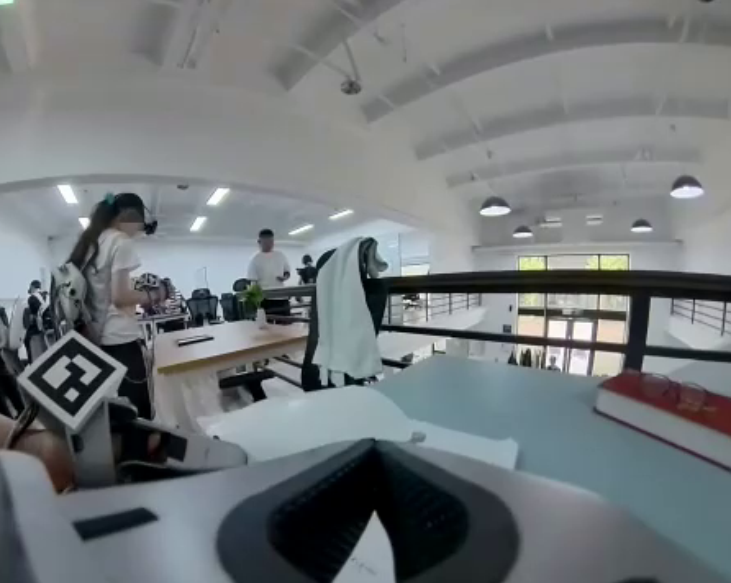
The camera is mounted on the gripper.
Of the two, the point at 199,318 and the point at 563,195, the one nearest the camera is the point at 199,318.
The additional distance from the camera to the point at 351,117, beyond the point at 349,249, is 258 centimetres.
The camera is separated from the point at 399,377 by 60 centimetres.
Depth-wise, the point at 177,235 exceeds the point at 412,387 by 449 centimetres.
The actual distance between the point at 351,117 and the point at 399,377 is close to 410 centimetres.
